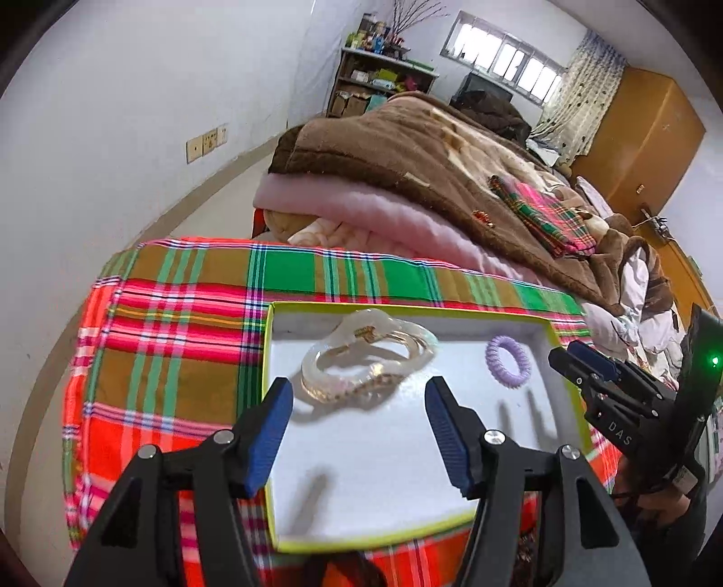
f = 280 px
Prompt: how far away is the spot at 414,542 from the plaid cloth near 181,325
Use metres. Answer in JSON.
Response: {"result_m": 0.225}

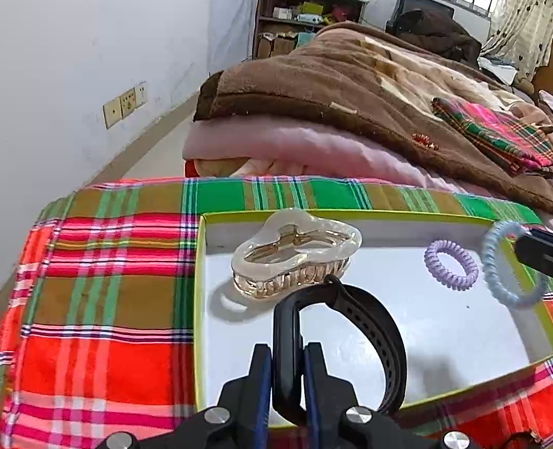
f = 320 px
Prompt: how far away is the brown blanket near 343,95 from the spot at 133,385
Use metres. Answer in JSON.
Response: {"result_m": 0.492}

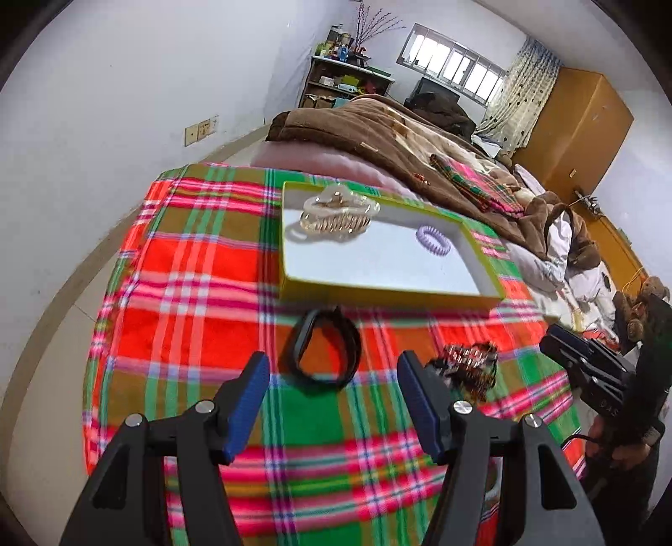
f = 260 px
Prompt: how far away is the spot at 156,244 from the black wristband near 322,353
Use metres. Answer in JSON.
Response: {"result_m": 0.189}

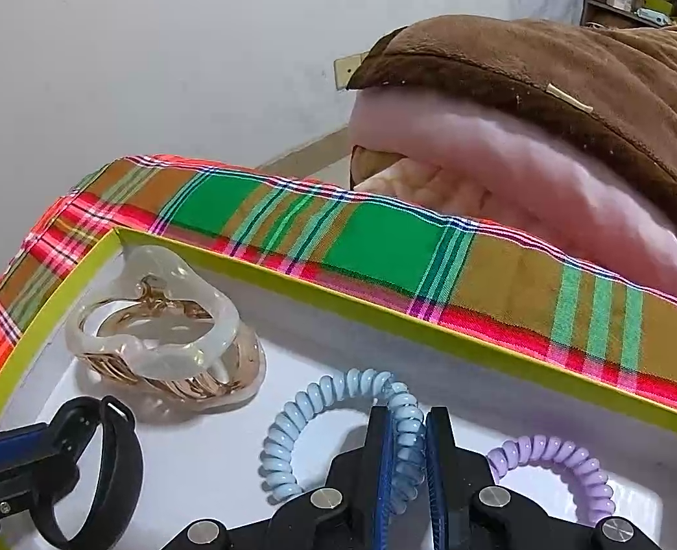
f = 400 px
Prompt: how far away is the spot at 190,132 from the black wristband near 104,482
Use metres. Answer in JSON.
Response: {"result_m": 0.892}

